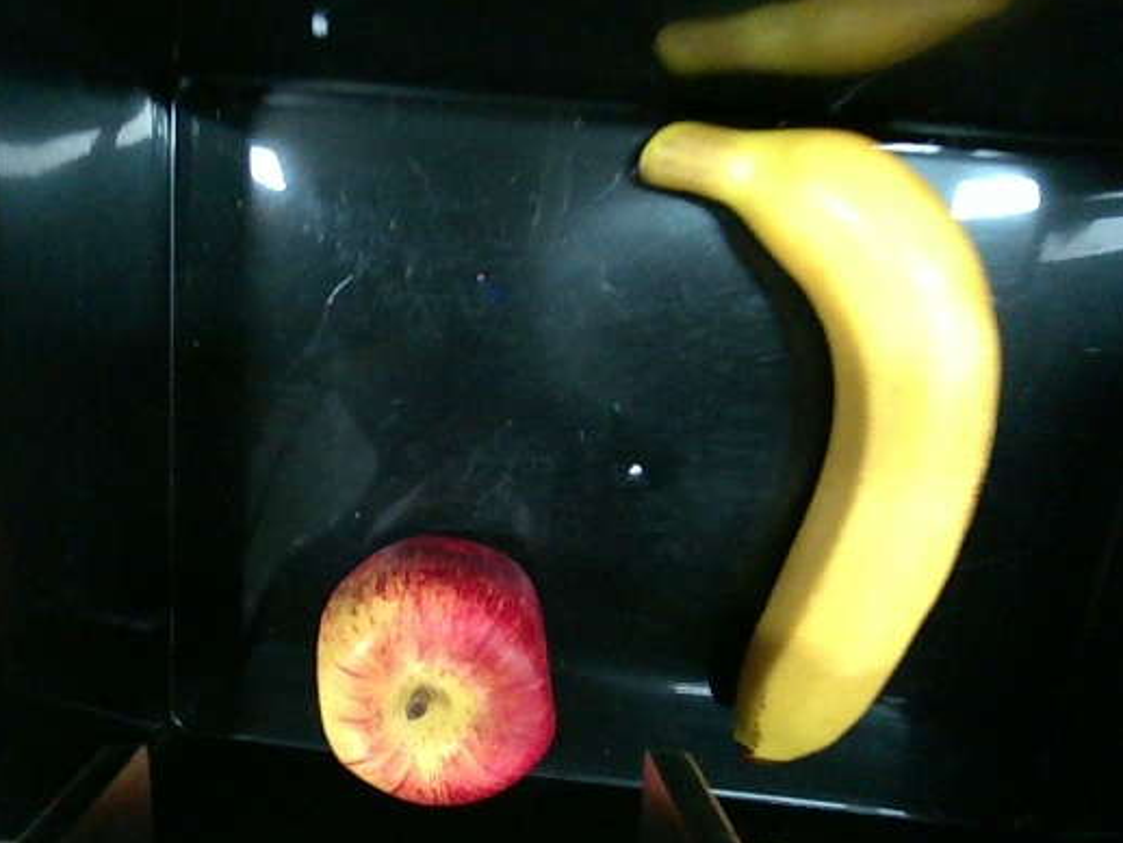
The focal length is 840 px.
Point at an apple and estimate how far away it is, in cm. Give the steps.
Position in the image: (434, 690)
Endpoints: (319, 686), (546, 655)
Span in the image = sqrt((546 - 319)**2 + (686 - 655)**2) = 229 px
Physical span ~ 6.0 cm
Depth = focal length * physical span / span in the image = 840 * 6.0 / 229 = 22.0 cm
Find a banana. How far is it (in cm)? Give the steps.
Position in the image: (892, 278)
Endpoints: (799, 131), (890, 674)
Span in the image = sqrt((890 - 799)**2 + (674 - 131)**2) = 551 px
Physical span ~ 14.9 cm
Depth = focal length * physical span / span in the image = 840 * 14.9 / 551 = 22.7 cm
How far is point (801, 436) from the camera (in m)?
0.26
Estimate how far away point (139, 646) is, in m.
0.27
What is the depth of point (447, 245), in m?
0.25
